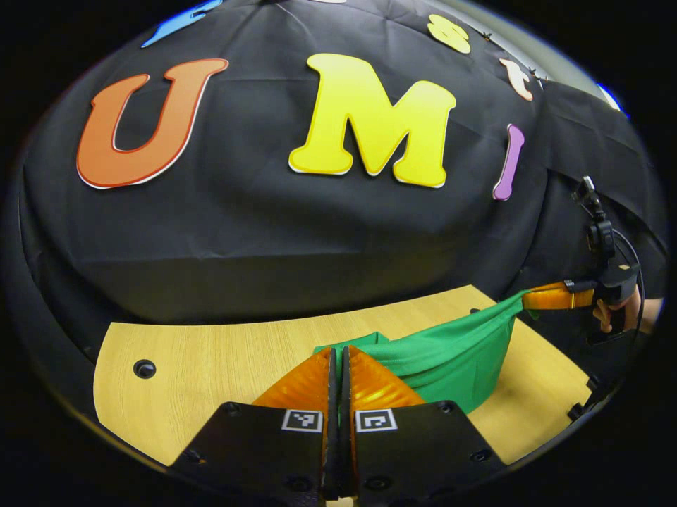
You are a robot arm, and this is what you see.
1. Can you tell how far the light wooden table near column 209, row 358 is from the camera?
347 mm
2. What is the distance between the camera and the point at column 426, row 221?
450 mm
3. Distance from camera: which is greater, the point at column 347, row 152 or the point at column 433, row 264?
The point at column 433, row 264
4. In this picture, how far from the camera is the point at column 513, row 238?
671 mm
